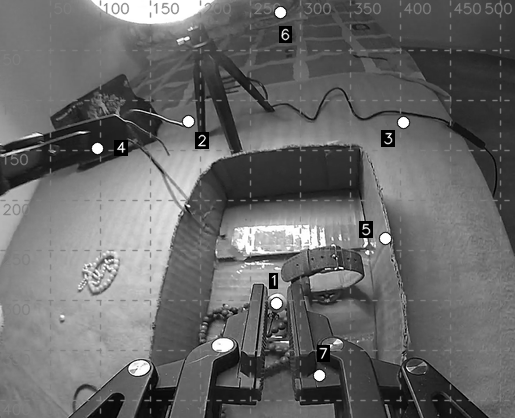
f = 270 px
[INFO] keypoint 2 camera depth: 50.8 centimeters
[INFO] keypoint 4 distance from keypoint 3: 38.3 centimeters
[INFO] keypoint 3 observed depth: 34.4 centimeters
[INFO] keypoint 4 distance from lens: 11.0 centimeters
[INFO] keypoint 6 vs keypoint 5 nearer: keypoint 5
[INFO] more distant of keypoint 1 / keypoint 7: keypoint 1
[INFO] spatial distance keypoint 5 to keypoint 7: 14.5 centimeters
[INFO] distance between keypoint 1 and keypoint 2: 43.8 centimeters
